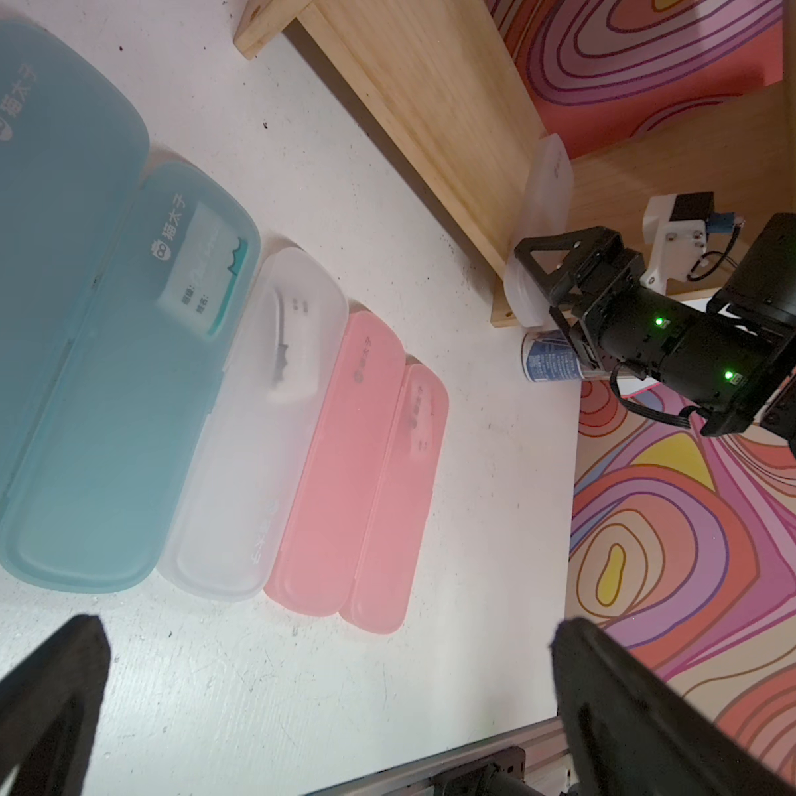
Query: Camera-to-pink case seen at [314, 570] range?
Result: ~31.5 centimeters.
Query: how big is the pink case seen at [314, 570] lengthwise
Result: ~21.6 centimeters.
